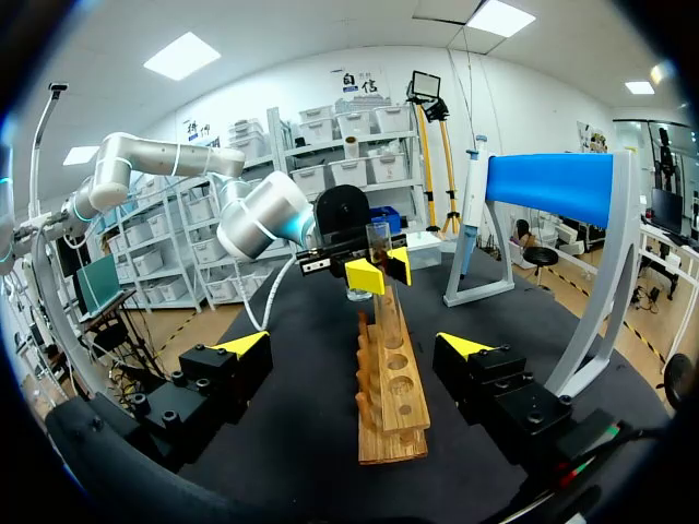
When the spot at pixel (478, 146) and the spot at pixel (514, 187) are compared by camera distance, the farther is the spot at pixel (478, 146).
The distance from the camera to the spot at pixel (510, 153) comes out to 216 centimeters.
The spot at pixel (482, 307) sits 38 centimeters from the camera.
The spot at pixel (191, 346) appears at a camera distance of 157 centimeters.
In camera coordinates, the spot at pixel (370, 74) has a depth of 192 centimeters.
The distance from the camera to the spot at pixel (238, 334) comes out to 42 centimeters.
